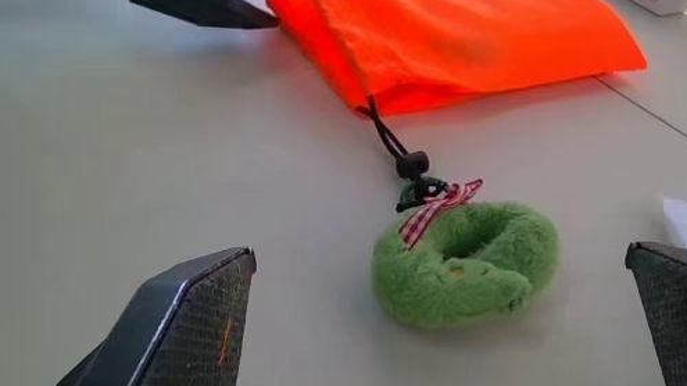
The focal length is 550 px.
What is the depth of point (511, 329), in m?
0.188
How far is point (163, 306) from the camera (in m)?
0.071
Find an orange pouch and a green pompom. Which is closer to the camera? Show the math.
Orange pouch: pixel (414, 31), depth: about 28.0 cm
Green pompom: pixel (478, 264), depth: about 17.7 cm
Compare the depths: 17.7 < 28.0
Answer: green pompom
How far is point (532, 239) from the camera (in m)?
0.186
